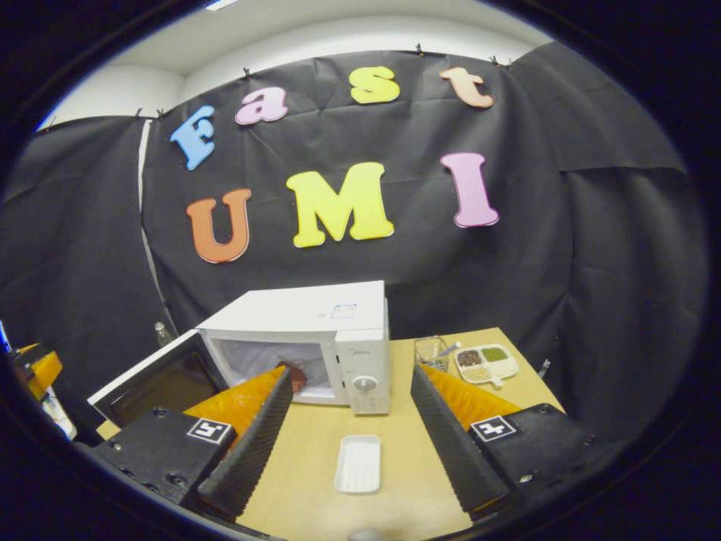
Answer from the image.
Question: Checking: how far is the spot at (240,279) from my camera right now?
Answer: 898 millimetres

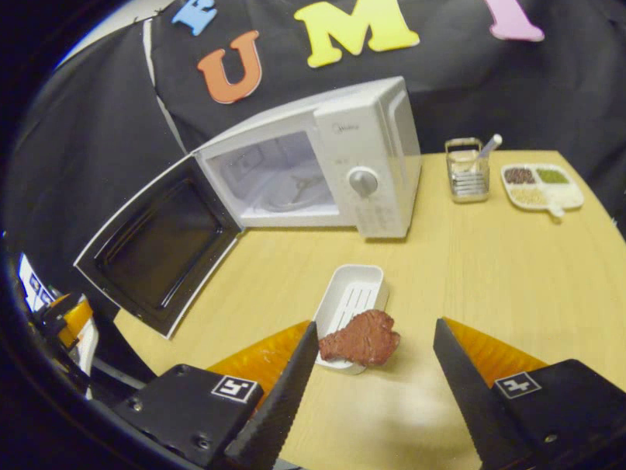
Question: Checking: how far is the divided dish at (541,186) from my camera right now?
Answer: 326 millimetres

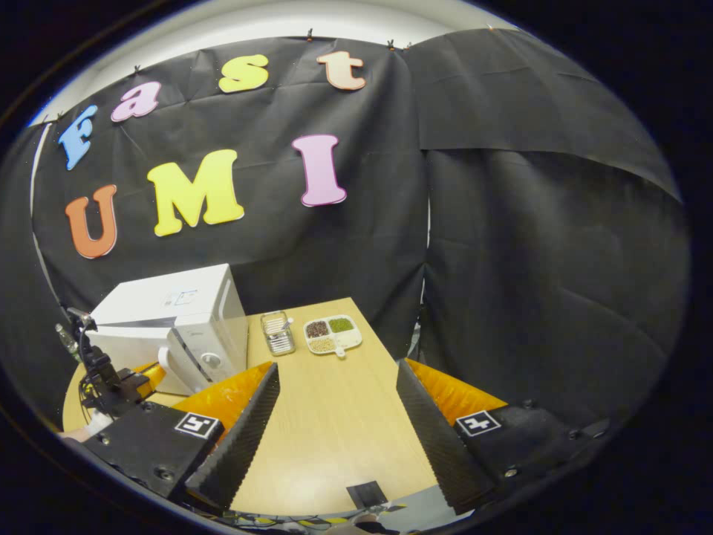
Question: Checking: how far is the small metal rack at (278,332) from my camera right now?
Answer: 633 millimetres

